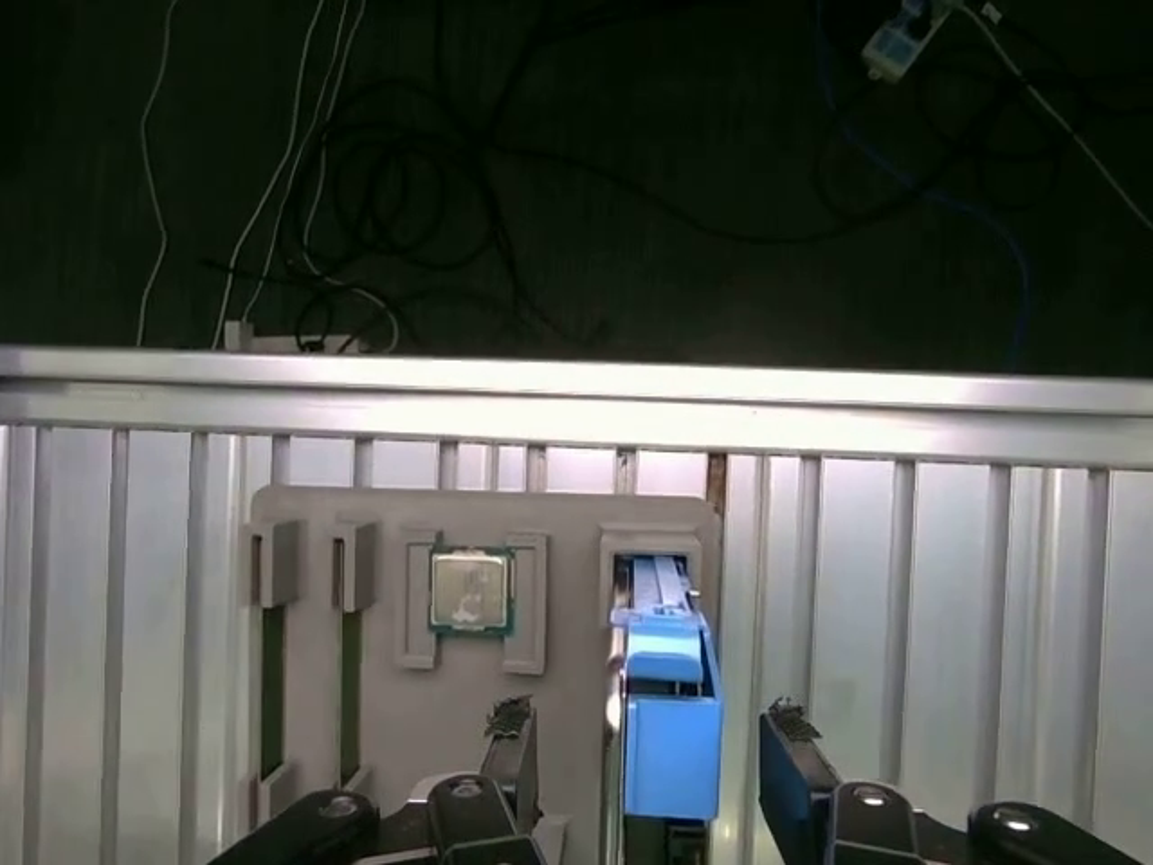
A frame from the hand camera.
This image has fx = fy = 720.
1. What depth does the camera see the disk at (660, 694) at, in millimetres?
approximately 157 millimetres
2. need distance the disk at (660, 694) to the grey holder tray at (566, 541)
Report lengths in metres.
approximately 0.152 metres
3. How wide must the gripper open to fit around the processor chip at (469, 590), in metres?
approximately 0.034 metres
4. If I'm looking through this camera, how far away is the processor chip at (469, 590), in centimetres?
approximately 29.9 centimetres
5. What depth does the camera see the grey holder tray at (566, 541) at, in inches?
approximately 12.1 inches
